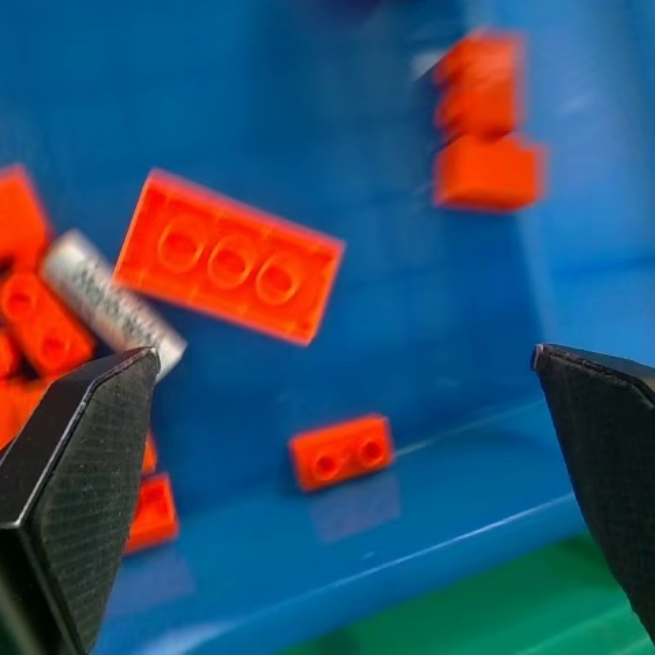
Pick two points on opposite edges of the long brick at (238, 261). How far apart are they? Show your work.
Physical size ≈ 6.2 cm
Edges: (130, 225), (331, 292)
Size in pixels = √((331 - 130)² + (292 - 225)²) = 212 px
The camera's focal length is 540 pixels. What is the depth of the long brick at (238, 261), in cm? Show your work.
Depth = focal length · physical size / size in pixels = 540 · 6.2 / 212 = 15.8 cm
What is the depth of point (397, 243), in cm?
18.4
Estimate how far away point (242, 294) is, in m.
0.158
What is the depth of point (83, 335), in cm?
14.8
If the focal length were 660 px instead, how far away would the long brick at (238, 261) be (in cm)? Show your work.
Depth = focal length · physical size / size in pixels = 660 · 6.2 / 212 = 19.3 cm
